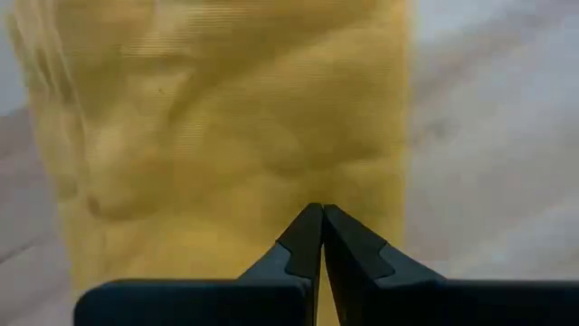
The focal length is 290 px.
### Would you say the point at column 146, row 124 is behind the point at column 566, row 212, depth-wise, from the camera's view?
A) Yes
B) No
B

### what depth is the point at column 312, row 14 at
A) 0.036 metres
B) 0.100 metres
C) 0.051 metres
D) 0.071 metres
B

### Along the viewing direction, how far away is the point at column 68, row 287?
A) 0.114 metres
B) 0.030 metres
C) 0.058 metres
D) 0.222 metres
A

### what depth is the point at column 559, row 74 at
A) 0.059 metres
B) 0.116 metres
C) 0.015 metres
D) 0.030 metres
B

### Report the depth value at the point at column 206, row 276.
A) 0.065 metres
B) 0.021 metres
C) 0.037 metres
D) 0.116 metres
D

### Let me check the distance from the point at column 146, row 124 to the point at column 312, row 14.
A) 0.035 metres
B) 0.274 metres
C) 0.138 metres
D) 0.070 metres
D

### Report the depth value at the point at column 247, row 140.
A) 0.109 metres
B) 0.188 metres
A

